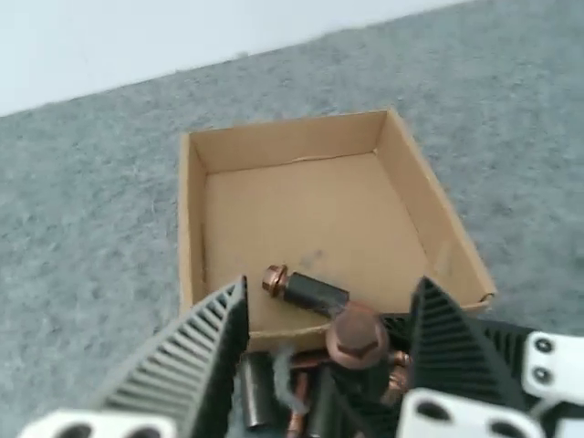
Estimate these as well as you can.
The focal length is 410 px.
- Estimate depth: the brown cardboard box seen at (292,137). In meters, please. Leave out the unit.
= 0.314
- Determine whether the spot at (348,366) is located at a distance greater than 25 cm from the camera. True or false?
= False
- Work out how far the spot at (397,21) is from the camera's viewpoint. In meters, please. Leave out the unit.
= 0.481
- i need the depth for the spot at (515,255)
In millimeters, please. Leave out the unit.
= 254
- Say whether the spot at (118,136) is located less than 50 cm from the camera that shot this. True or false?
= True
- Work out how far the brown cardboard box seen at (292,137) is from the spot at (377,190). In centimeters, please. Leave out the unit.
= 7.6
